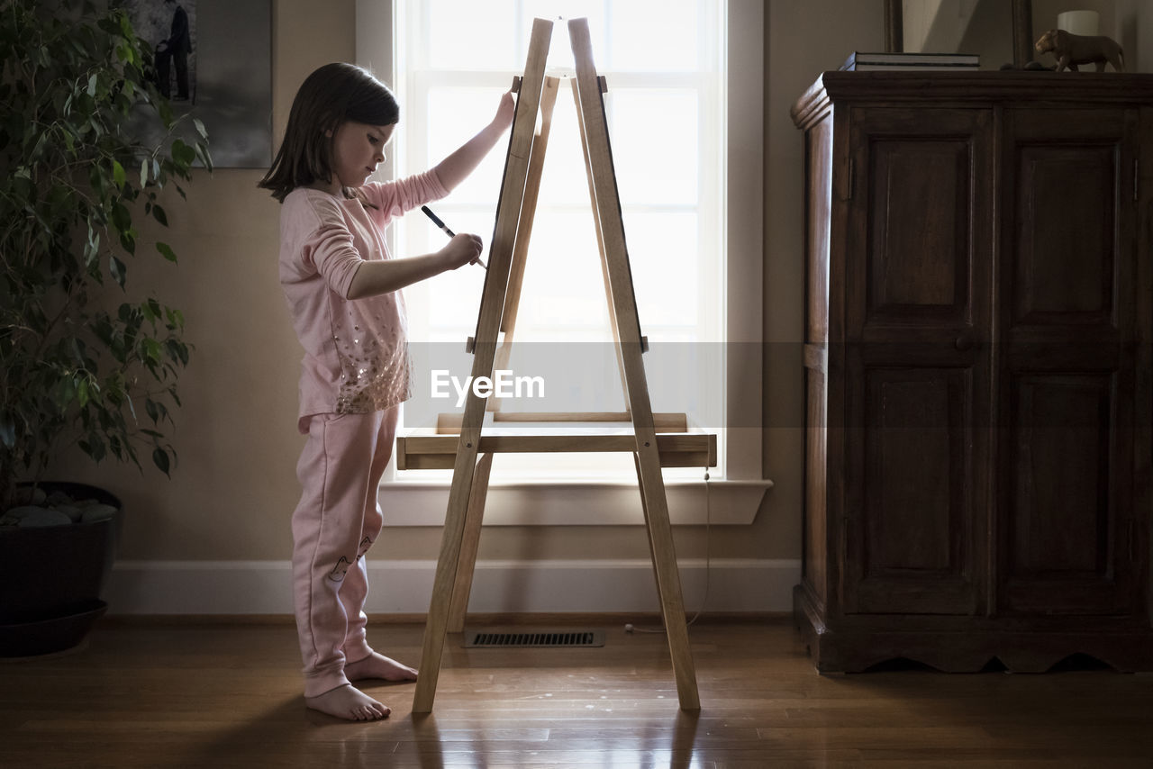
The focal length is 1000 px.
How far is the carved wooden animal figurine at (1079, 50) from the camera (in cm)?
248.6
